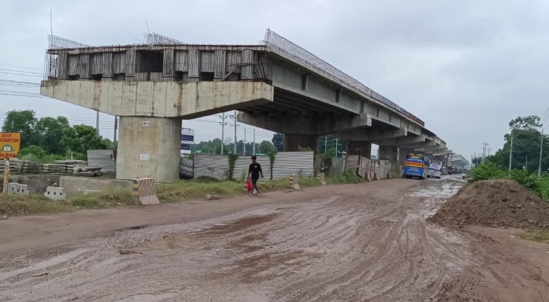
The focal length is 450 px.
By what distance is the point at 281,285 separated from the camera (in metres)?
6.57

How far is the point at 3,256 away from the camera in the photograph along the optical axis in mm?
7473

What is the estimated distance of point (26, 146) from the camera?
65438mm

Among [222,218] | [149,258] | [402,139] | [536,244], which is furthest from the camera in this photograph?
[402,139]

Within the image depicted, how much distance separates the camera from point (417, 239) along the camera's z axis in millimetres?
11367

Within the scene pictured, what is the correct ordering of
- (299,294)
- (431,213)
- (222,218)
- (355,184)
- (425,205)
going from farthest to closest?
1. (355,184)
2. (425,205)
3. (431,213)
4. (222,218)
5. (299,294)

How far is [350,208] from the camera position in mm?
17844

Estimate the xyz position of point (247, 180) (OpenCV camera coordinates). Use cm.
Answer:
(-128, 140, 2133)

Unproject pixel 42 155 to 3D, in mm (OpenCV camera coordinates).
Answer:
(-22460, 404, 44062)

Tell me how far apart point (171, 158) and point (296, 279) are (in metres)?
17.8

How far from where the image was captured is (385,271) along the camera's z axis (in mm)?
7758

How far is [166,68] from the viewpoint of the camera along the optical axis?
80.3 feet

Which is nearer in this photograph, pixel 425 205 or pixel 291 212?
pixel 291 212

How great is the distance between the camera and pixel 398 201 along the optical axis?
21953 mm

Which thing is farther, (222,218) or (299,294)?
(222,218)

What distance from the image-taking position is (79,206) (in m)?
13.2

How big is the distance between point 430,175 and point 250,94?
49901 millimetres

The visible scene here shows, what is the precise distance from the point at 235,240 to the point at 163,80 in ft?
53.5

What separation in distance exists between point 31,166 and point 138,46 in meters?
12.4

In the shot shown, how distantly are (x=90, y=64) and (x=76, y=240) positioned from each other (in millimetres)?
19267

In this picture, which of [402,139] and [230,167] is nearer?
[230,167]

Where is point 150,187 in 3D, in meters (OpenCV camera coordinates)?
(-4.24, 1.25, 15.52)

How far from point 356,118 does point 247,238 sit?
32408 mm
